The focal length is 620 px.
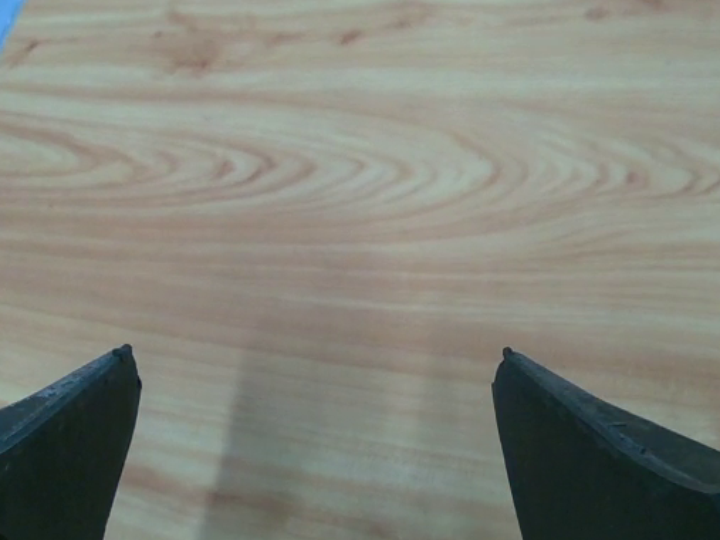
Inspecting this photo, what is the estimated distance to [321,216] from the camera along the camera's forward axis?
22.9 centimetres

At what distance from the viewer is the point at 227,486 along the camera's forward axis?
0.192 meters

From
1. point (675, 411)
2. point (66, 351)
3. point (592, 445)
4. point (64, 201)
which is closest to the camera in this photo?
point (592, 445)

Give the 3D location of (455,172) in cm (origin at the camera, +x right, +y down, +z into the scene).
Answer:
(3.4, -3.5, 22.7)

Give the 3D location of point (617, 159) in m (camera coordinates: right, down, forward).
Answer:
(0.088, -0.038, 0.219)

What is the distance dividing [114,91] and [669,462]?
268 millimetres

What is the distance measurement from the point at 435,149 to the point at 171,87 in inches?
4.87

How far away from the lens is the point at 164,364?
214mm

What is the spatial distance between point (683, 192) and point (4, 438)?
0.680 ft

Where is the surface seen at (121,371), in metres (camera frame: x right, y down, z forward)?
(-0.052, 0.022, 0.130)

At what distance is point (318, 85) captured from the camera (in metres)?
0.256

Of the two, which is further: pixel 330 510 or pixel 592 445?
pixel 330 510

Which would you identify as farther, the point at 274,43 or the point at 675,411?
the point at 274,43

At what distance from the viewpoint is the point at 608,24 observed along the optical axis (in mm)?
244

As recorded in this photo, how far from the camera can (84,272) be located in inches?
9.32

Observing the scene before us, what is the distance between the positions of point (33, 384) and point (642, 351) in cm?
21.0

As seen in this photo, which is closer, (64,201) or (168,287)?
(168,287)

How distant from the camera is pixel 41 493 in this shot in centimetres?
9.1

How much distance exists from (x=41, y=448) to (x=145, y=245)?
0.154 metres

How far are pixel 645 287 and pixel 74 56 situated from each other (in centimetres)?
26.9

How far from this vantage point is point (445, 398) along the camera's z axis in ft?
0.633

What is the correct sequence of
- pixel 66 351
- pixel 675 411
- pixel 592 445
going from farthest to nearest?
pixel 66 351 → pixel 675 411 → pixel 592 445

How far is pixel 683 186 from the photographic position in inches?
8.29
